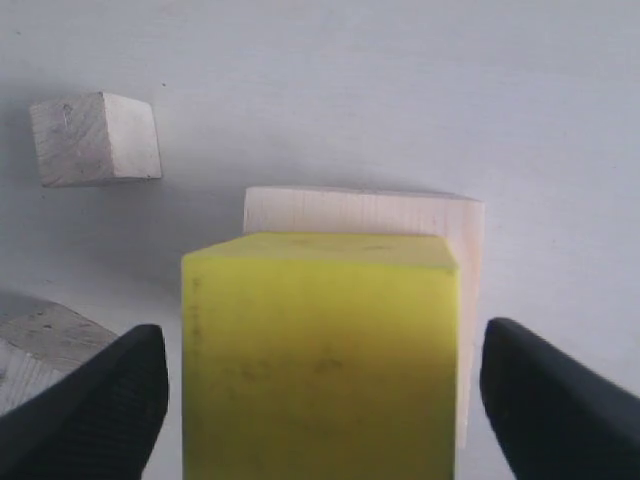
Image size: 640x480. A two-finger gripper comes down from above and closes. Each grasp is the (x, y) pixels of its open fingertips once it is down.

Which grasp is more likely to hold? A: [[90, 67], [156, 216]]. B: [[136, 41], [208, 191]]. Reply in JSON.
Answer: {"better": "A", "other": "slips"}

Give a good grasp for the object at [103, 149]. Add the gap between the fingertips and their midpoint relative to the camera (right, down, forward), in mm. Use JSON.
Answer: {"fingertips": [[108, 81], [119, 203]], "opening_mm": 62, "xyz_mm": [-104, -40, 254]}

